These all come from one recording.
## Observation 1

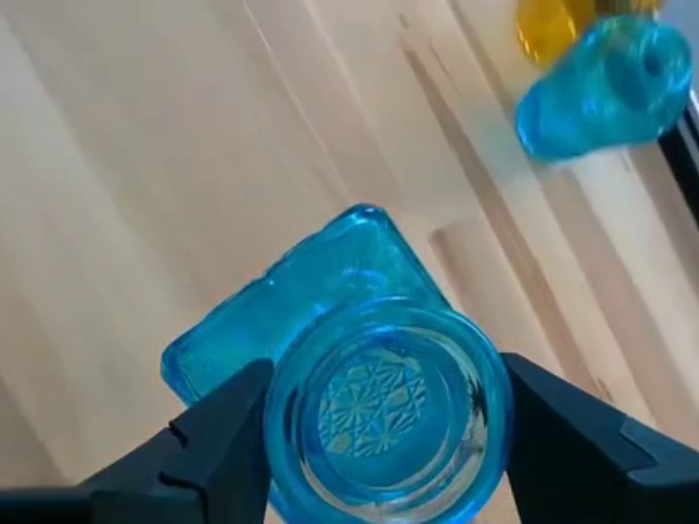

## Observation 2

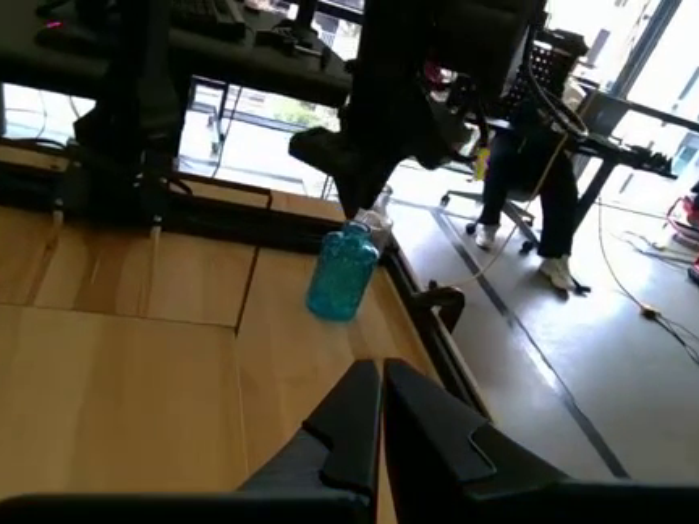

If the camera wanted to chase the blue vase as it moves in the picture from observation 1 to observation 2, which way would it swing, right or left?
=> left
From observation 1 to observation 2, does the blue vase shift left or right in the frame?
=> left
